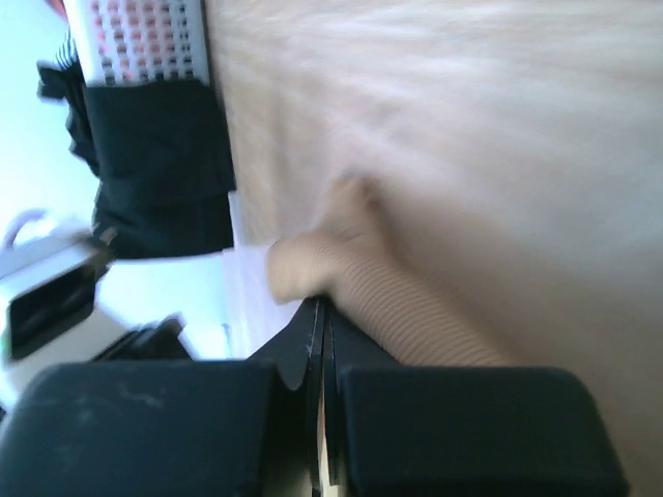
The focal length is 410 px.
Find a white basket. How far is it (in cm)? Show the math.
Position in the image: (132, 41)
Edge pixels: (76, 42), (204, 42)
Span in pixels = 204 - 76 = 128 px
Real span ≈ 10.2 cm
Depth = focal length · real span / span in pixels = 410 · 10.2 / 128 = 32.7 cm
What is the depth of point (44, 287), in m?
0.161
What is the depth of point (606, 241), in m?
0.064
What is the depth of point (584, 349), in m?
0.072
